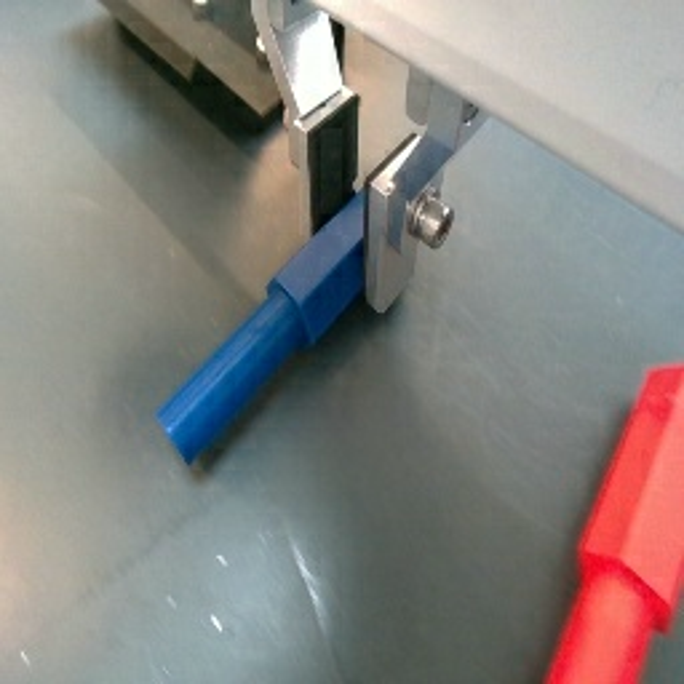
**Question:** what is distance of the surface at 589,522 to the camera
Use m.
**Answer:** 0.121 metres

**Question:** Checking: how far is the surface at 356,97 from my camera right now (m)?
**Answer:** 0.141 metres

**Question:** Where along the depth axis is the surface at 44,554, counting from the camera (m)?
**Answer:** 0.115 metres

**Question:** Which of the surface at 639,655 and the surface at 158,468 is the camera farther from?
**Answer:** the surface at 158,468

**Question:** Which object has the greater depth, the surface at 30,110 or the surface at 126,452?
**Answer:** the surface at 30,110

